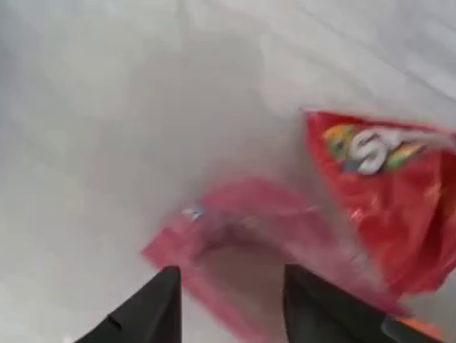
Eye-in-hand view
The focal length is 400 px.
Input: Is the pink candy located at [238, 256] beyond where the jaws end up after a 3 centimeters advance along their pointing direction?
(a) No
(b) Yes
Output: b
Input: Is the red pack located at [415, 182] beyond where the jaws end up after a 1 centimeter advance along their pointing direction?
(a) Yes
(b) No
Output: a
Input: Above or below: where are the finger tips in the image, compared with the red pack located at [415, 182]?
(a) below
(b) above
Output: a
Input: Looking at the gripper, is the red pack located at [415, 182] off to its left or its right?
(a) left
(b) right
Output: b
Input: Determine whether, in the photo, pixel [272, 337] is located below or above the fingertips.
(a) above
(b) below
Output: b
